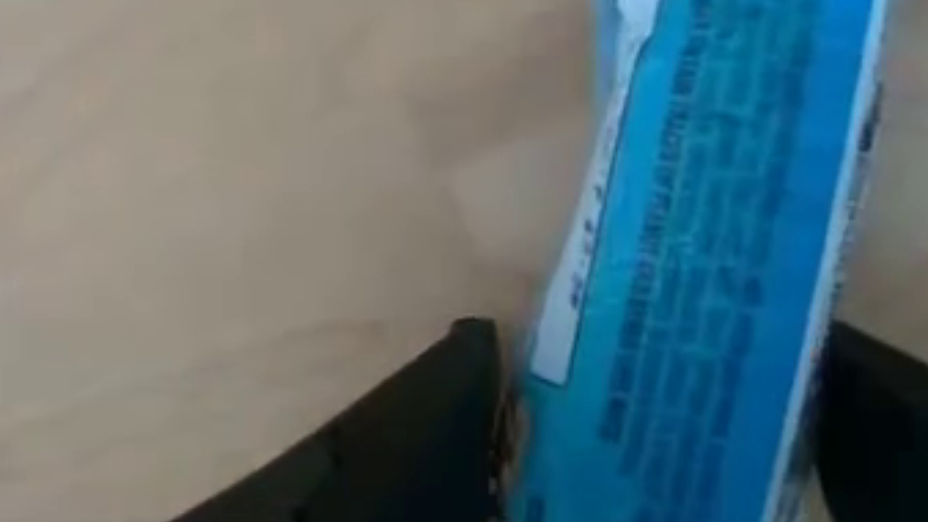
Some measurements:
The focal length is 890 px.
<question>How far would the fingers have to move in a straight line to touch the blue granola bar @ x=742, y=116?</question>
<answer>0.036 metres.</answer>
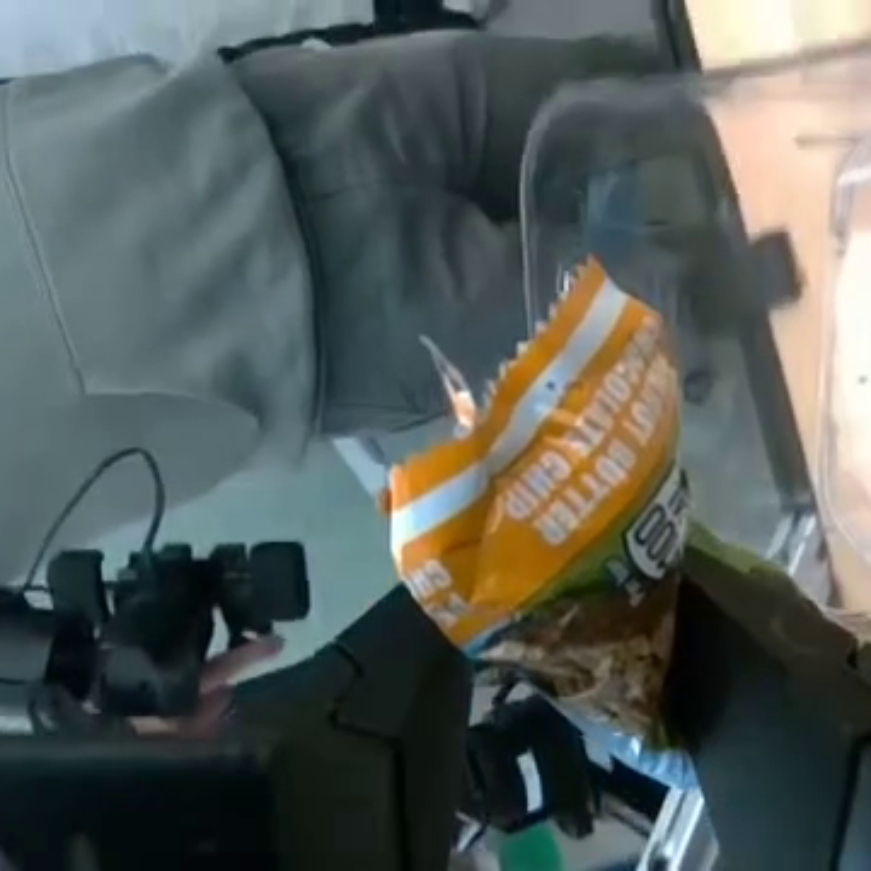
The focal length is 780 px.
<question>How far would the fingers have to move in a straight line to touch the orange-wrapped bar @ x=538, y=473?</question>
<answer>0.038 metres.</answer>
